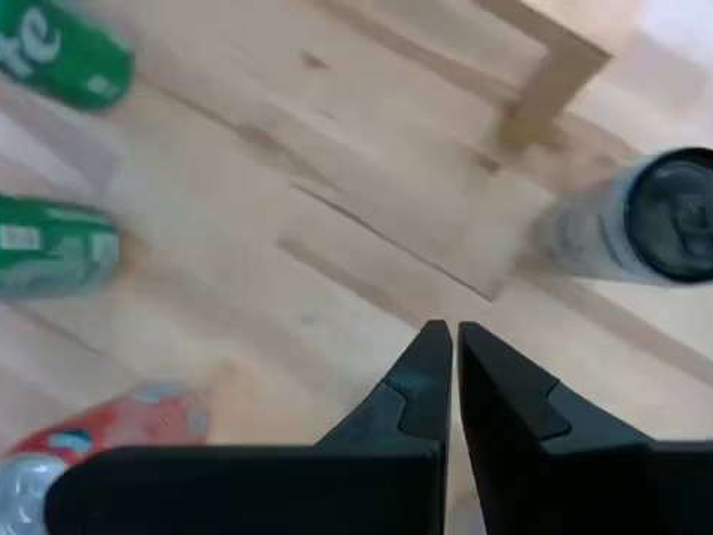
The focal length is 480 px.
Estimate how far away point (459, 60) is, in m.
0.34
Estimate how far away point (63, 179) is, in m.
0.35
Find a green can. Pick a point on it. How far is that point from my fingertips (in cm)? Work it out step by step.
Where the fingertips would meet: at (464, 346), depth ≈ 10.9 cm
Green can: at (31, 247), depth ≈ 26.3 cm
Forward = object depth - fingertip depth = 26.3 - 10.9 = 15.4 cm
Right of the fingertips ≈ -22.2 cm
Down from the fingertips ≈ -2.7 cm
Straight-line distance = √(forward² + right² + down²) = √(15.4² + (-22.2)² + (-2.7)²) = 27.2 cm
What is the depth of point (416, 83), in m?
0.34
